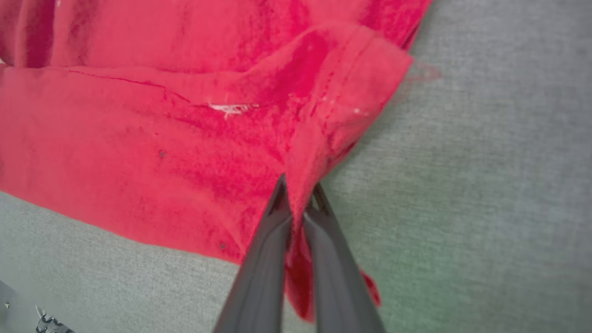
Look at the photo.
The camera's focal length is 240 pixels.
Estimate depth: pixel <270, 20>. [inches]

The camera is 4.6 in from pixel <270, 20>.

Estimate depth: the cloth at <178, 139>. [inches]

The camera is 5.0 in from the cloth at <178, 139>.

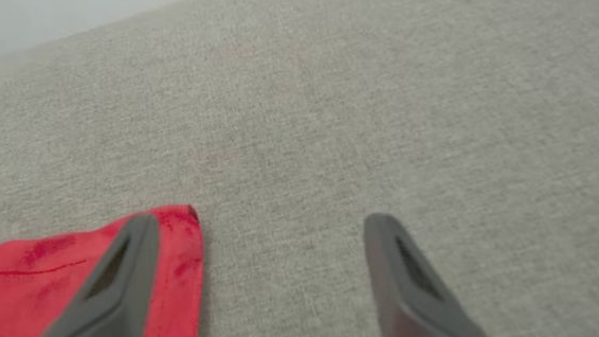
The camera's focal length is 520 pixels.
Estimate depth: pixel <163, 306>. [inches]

The camera is 6.5 in from pixel <163, 306>.

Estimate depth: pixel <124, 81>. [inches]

The camera is 11.3 in from pixel <124, 81>.

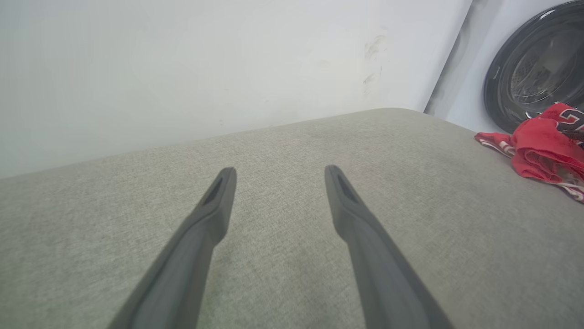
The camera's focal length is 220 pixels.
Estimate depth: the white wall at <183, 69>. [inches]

The camera is 15.7 in from the white wall at <183, 69>.

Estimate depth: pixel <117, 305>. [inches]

The camera is 4.4 in from pixel <117, 305>.

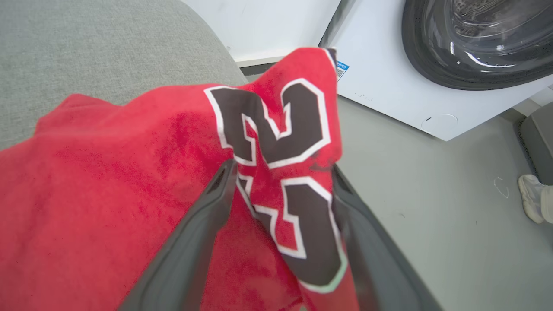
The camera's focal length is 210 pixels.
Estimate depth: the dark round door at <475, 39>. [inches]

The camera is 20.2 in from the dark round door at <475, 39>.

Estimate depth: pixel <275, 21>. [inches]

The camera is 23.5 in from pixel <275, 21>.

